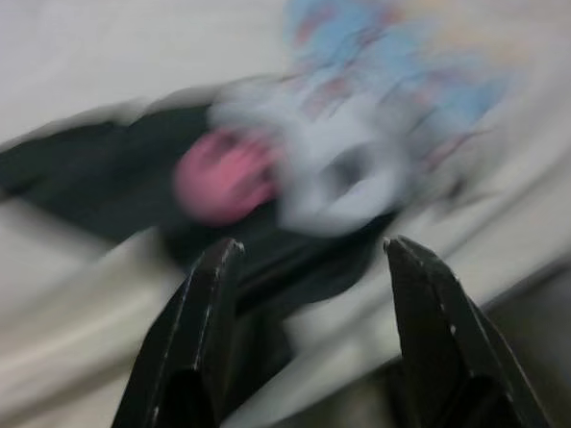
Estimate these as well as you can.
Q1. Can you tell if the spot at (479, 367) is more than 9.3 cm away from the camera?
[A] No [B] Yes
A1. [A] No

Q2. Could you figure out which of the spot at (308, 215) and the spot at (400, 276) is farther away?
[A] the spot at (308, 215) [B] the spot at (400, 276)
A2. [A] the spot at (308, 215)

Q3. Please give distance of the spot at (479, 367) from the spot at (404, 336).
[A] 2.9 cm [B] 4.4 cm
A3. [A] 2.9 cm

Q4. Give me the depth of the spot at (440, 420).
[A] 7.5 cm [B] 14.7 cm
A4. [A] 7.5 cm

